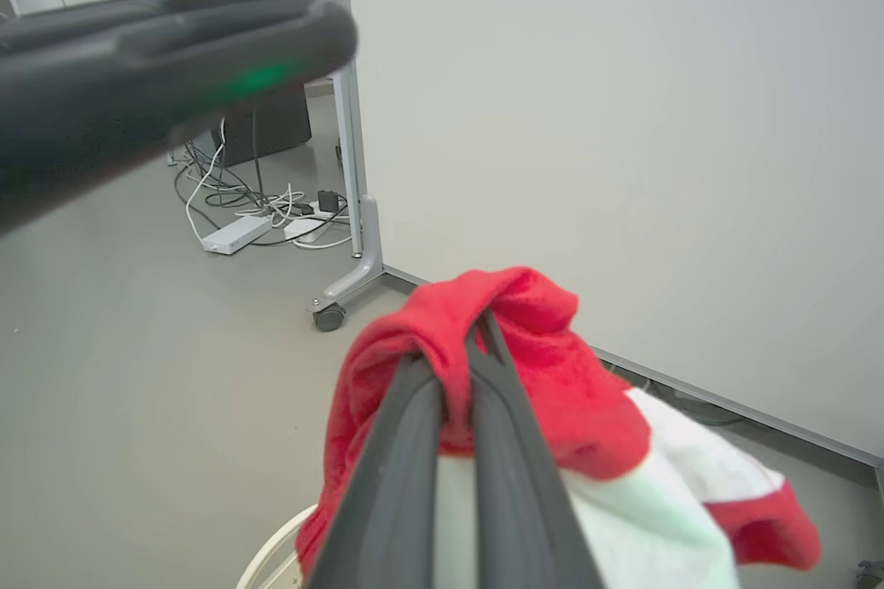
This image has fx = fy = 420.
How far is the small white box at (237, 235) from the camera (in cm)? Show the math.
Physical span ≈ 19.9 cm
Edge pixels: (208, 251), (268, 218)
Span in the image = sqrt((268 - 208)^2 + (251 - 218)^2) = 68 px
Distance from the camera = focal length * physical span / span in the image = 420 * 19.9 / 68 = 122.9 cm
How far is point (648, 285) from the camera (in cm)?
62.5
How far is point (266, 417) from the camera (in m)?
0.69
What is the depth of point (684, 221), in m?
0.55
